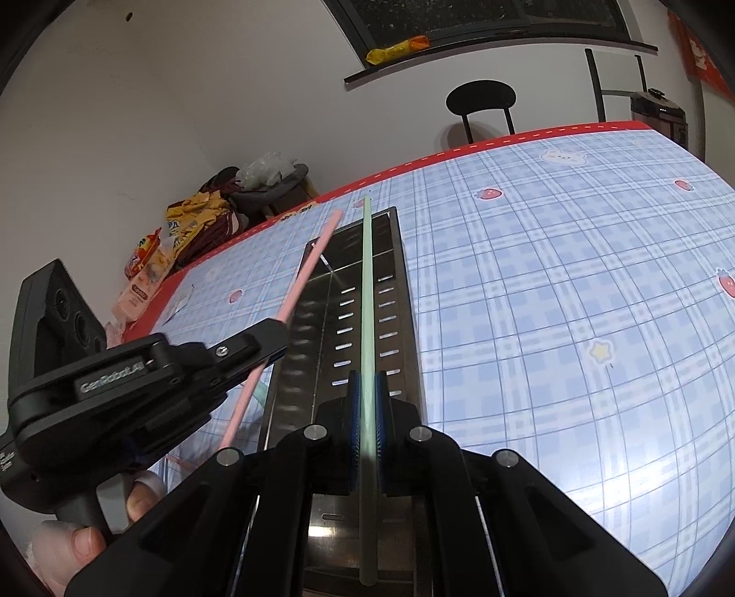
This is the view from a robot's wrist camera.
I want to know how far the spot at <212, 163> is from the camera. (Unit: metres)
Roughly 1.115 m.

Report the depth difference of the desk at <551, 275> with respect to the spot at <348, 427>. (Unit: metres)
Around 0.084 m deeper.

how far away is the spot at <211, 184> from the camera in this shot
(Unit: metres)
The spot at <211, 184> sits about 0.970 m away.

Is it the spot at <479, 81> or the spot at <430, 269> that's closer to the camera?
The spot at <430, 269> is in front.

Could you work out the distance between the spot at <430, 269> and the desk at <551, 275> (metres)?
Estimated: 0.102 m.

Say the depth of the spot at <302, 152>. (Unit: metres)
1.076 m, roughly.

